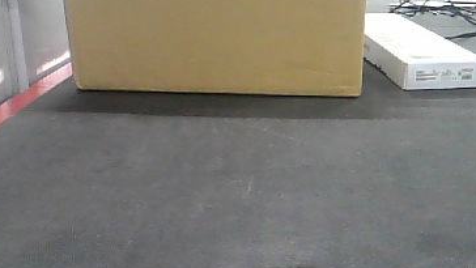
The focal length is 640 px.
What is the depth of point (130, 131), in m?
0.82
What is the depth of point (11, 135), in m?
0.80
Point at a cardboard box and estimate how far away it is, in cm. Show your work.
Location: (178, 9)
Endpoints: (65, 7), (363, 14)
Apparent size = sqrt((363 - 65)^2 + (14 - 7)^2) = 298 px
True size: about 43.6 cm
Depth = focal length * true size / apparent size = 640 * 43.6 / 298 = 93.6 cm
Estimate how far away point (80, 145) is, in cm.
76.5
